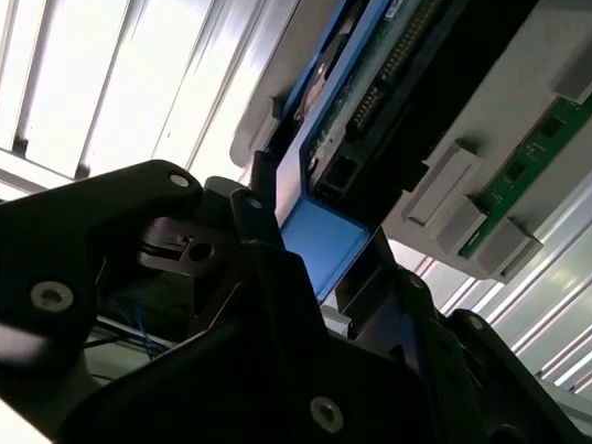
Question: distance from camera to the spot at [114, 363]?
(1) 126.0 cm (2) 80.2 cm
Answer: (1) 126.0 cm

Question: I want the depth gap: how far behind the spot at [374, 325] is the spot at [124, 141]?
(1) 14.9 cm (2) 30.9 cm
Answer: (1) 14.9 cm

Question: depth from camera for the disk at [366, 93]
(1) 2.9 cm (2) 5.6 cm (3) 10.8 cm (4) 1.5 cm
Answer: (3) 10.8 cm

Question: Taking 10 cm as the threshold, is the spot at [13, 62] beyond it from the camera?
(1) No (2) Yes
Answer: (2) Yes

Question: How far from the camera would you say the spot at [281, 223] is?
(1) 12.3 cm (2) 56.0 cm (3) 26.3 cm (4) 119.3 cm
Answer: (1) 12.3 cm

Question: Where along the depth axis is the spot at [195, 268], counting from the camera?
(1) 2.5 cm (2) 5.1 cm (3) 10.7 cm (4) 22.3 cm
Answer: (3) 10.7 cm

Question: Now find how far the spot at [413, 30] is from the disk at [366, 93].
Answer: 1.7 cm

